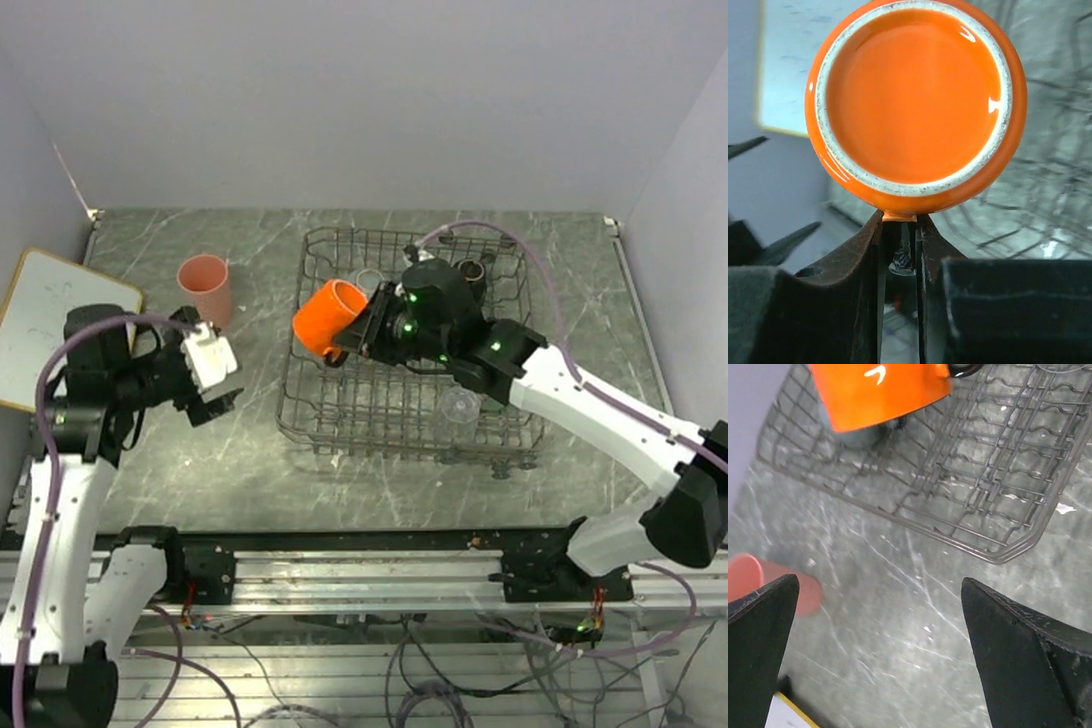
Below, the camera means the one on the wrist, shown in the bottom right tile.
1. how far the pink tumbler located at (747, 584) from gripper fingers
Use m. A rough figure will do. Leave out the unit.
0.34
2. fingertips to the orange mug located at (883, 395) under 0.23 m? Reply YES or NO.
YES.
